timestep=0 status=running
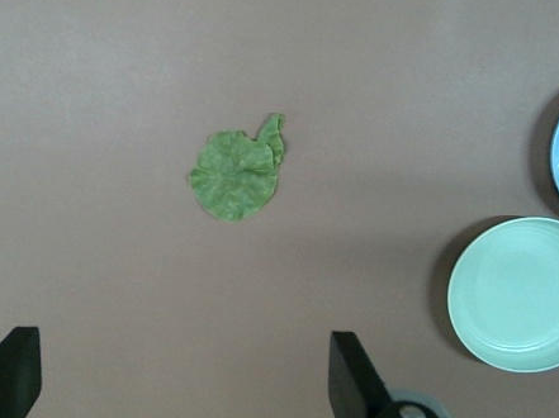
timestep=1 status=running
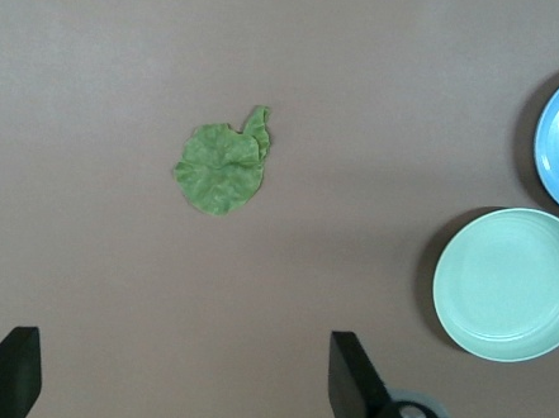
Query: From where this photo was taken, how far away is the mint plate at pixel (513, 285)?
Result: 62 centimetres.
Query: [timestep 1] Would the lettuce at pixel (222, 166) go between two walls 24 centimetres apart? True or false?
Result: True.
